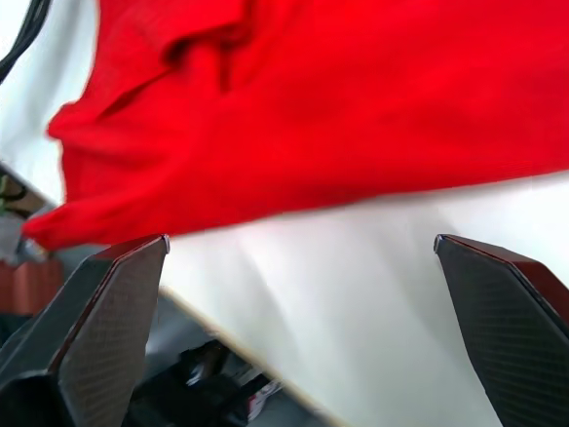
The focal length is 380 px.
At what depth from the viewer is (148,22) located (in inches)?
7.47

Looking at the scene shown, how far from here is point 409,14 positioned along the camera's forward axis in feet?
0.41

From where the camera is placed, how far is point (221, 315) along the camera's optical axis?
169 millimetres

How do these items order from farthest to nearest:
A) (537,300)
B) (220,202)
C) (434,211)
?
1. (220,202)
2. (434,211)
3. (537,300)

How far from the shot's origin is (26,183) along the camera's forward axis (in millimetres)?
304

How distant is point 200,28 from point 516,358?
0.548 ft

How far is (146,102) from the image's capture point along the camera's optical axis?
0.649 feet

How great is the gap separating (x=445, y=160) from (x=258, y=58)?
93mm

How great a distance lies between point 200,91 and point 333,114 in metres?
0.07

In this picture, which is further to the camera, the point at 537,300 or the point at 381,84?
the point at 381,84

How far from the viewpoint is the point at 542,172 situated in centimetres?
10.1

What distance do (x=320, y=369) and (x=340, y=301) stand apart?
2.6 centimetres

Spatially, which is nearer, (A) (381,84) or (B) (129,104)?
(A) (381,84)

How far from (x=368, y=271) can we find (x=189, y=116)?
10.6 cm

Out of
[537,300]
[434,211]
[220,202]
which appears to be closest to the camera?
[537,300]

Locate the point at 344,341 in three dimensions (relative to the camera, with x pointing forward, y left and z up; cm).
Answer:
(13.5, -2.1, -4.5)

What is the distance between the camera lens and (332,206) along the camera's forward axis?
0.14m

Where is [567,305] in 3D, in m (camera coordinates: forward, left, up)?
(0.063, -0.047, -0.015)

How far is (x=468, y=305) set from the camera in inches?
3.45

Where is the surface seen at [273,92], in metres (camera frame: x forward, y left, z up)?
(0.147, 0.004, 0.047)

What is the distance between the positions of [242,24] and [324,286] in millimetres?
117

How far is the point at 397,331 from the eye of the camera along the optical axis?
123mm
